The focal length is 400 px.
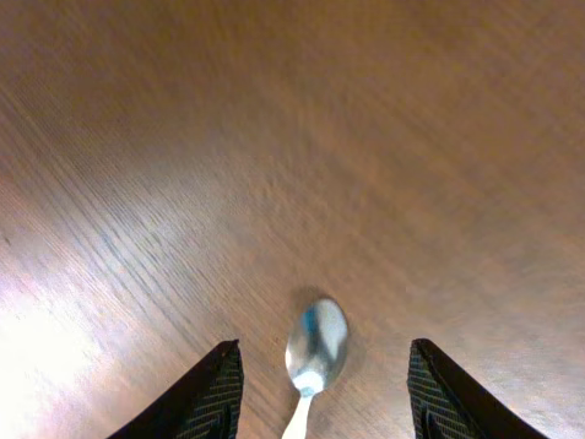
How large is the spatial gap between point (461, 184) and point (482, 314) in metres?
0.054

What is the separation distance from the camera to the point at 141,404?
0.257m

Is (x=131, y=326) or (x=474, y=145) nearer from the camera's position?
(x=474, y=145)

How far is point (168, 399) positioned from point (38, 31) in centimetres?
22.1

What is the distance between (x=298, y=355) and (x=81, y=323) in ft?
0.489

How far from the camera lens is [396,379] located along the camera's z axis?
177 mm

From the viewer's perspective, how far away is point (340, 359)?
18.7 centimetres

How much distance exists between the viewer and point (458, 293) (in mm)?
156

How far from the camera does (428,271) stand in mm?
158

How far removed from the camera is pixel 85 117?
215 millimetres

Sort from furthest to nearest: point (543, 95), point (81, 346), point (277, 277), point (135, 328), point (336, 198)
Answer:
point (81, 346), point (135, 328), point (277, 277), point (336, 198), point (543, 95)

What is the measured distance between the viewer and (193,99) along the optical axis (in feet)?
0.606

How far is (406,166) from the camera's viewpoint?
152 mm

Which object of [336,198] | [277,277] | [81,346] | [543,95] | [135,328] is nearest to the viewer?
[543,95]

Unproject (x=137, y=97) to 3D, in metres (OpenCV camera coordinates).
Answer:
(-0.074, -0.059, 0.198)

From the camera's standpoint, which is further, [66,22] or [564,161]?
[66,22]

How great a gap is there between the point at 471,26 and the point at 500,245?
3.13 inches

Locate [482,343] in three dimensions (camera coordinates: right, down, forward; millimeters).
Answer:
(78, 51, 156)

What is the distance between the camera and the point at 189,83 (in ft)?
0.603

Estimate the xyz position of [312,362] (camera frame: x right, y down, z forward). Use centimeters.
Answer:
(1.0, 7.0, 19.3)

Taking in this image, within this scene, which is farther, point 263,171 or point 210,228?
point 210,228

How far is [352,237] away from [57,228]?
18.1cm

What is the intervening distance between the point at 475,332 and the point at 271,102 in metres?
0.128
